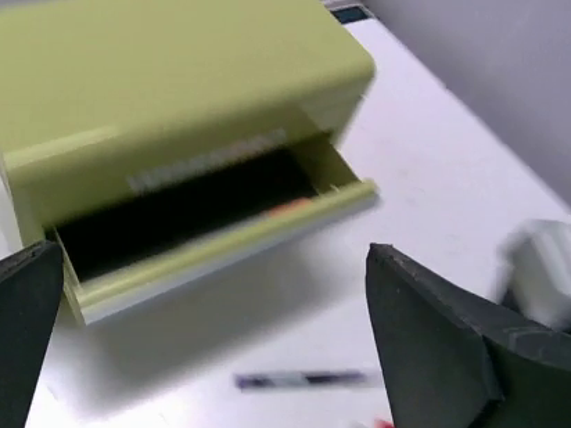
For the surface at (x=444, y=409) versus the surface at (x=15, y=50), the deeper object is the surface at (x=15, y=50).
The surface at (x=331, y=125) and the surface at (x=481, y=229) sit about twenty-eight centimetres from each other.
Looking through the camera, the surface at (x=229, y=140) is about thirty-eight centimetres away.
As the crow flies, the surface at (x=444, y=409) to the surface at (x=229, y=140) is thirty-one centimetres.
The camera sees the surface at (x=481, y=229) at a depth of sixty-five centimetres.
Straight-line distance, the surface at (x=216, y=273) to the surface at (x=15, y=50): twenty centimetres.
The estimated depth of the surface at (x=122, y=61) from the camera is thirty-four centimetres.
